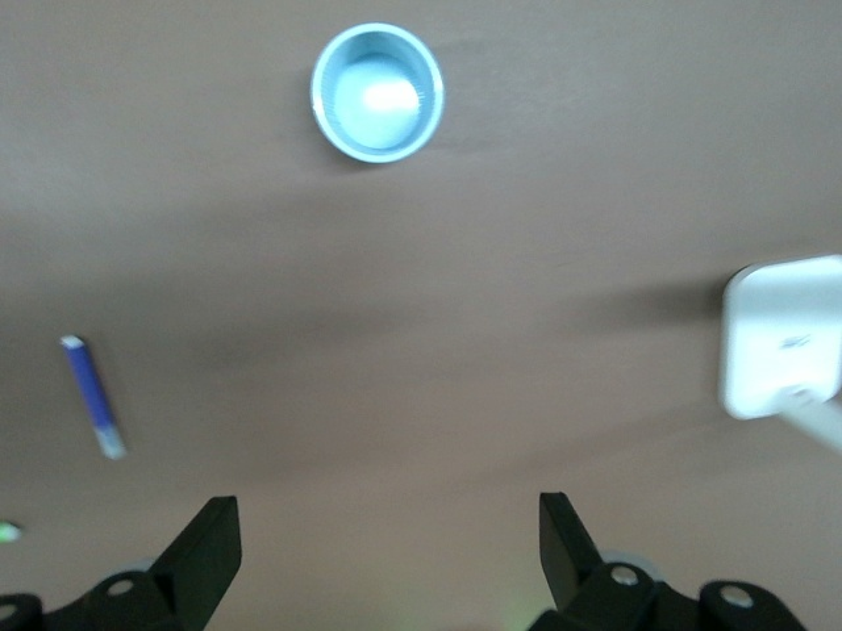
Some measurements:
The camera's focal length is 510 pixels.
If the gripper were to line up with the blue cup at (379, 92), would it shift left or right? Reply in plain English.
Left, I think.

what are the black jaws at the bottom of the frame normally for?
gripping and picking up objects

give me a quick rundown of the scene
A wrist or gripper camera looks down at a plain greyish-brown surface, with two black gripper fingers at the bottom edge. There's a light blue round container at the top, a blue stick-like item with pale ends on the left, and a white rounded-corner object partly cut off on the right. A small green and white tip also pokes in at the lower left edge.

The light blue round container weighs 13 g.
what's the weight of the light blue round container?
It weighs 13 g.

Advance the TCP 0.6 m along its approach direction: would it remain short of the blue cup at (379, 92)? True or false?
false

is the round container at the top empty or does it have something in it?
It looks empty, with its open side facing the camera.

